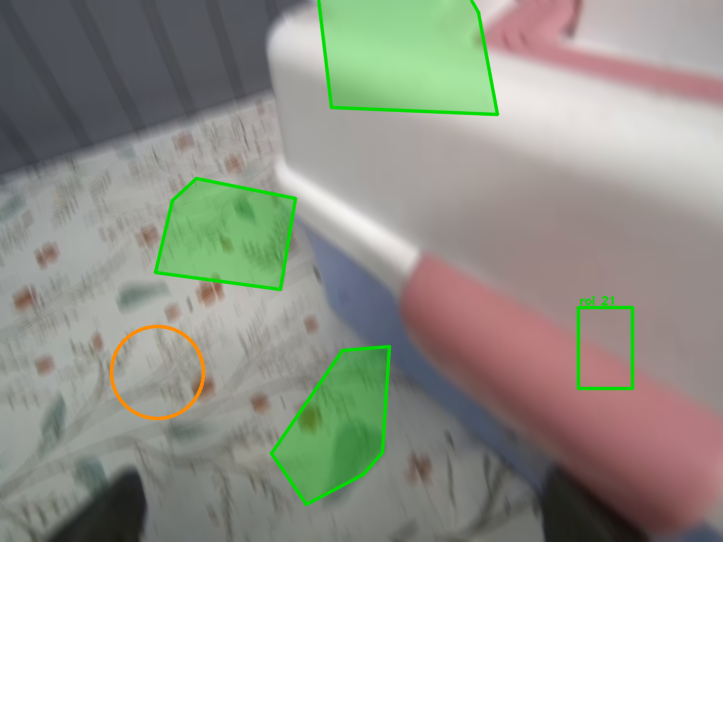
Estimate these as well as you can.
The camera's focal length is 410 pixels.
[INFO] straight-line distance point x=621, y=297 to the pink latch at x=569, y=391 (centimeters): 2.0
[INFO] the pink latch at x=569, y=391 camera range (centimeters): 8.4
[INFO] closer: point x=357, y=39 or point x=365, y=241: point x=357, y=39
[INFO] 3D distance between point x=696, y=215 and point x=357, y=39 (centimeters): 8.4
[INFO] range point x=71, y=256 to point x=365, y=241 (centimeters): 25.0
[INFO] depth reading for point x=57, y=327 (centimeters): 23.4
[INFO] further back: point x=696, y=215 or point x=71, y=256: point x=71, y=256
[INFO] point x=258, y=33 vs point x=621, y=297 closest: point x=621, y=297
